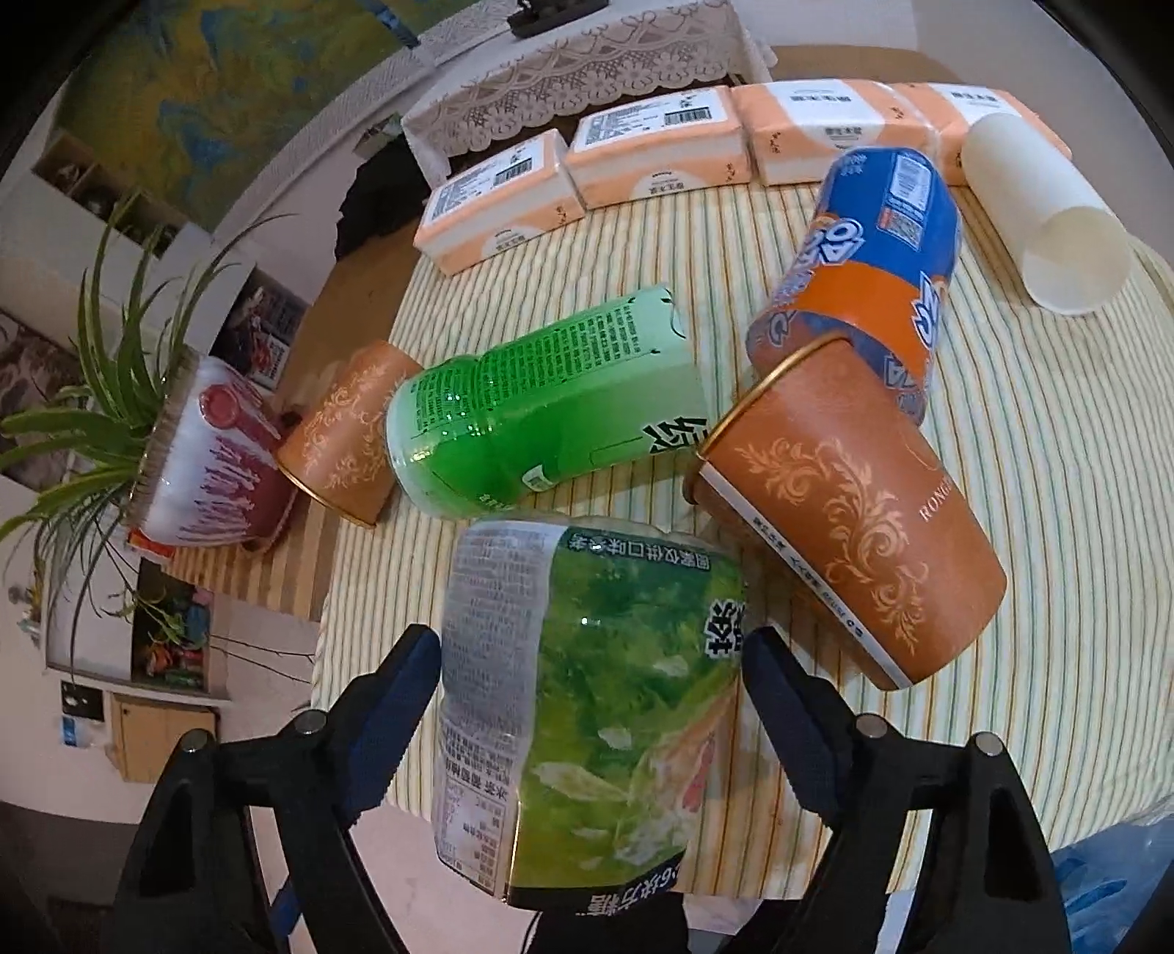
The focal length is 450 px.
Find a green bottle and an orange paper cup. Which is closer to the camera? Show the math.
Green bottle: at (596, 389), depth: about 13.9 cm
Orange paper cup: at (817, 468), depth: about 9.6 cm
Compare the depths: 9.6 < 13.9
Closer: orange paper cup
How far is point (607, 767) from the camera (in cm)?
8.5
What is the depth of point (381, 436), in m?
0.209
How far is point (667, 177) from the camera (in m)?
0.219
